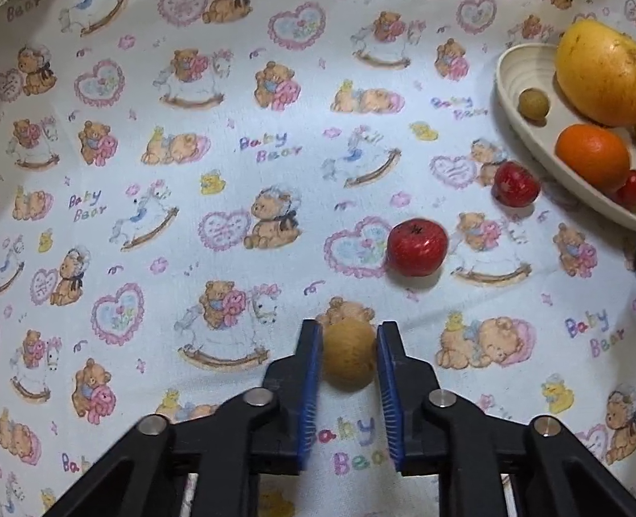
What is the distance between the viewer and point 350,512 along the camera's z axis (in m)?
0.112

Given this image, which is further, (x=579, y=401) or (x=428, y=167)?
(x=428, y=167)

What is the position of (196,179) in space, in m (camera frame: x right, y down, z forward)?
(-0.073, -0.046, 0.196)

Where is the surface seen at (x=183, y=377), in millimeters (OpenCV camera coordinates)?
(-61, 54, 143)

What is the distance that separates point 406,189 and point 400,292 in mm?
59

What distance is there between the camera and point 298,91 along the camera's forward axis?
212 millimetres

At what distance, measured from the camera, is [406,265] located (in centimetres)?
14.4

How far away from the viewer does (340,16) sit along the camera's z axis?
17.9cm

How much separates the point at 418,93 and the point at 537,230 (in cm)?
12.6

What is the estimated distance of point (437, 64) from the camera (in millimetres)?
217

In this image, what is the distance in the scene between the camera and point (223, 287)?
0.162 metres

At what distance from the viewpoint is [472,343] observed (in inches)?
5.48

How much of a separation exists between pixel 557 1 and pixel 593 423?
30.3 centimetres

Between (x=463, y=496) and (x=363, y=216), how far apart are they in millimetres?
142

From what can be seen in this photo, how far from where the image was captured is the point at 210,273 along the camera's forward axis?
0.543 ft

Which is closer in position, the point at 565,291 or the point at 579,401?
the point at 579,401

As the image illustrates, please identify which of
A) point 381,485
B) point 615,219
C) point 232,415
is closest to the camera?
point 232,415

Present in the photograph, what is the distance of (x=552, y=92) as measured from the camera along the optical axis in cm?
20.8

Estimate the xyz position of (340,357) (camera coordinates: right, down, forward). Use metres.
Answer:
(0.008, 0.037, 0.125)

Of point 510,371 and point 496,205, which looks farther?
point 496,205

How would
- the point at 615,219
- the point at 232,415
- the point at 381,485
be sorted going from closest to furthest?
1. the point at 232,415
2. the point at 381,485
3. the point at 615,219

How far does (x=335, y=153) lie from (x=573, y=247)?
5.76 inches

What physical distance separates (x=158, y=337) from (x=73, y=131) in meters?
0.158
